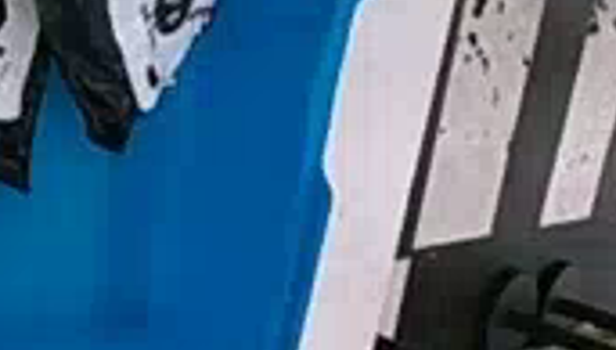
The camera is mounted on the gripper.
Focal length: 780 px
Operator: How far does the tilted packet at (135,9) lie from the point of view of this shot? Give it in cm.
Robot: roughly 26.5 cm
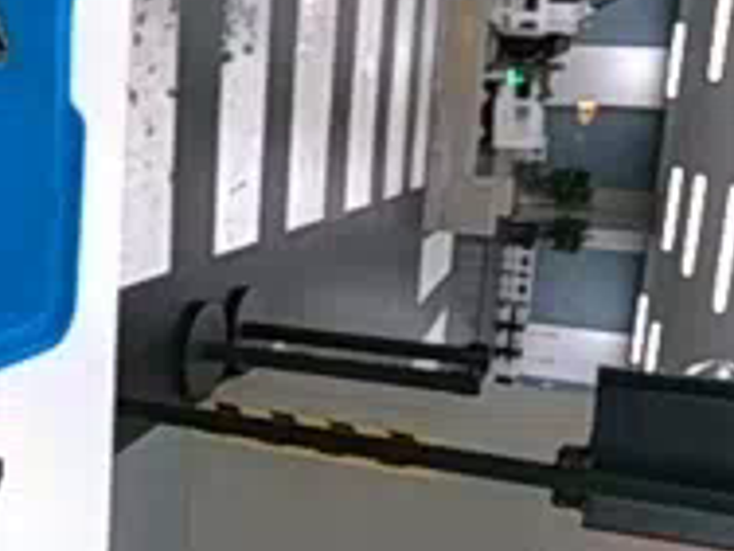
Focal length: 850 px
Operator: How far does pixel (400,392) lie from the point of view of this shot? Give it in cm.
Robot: roughly 292.4 cm
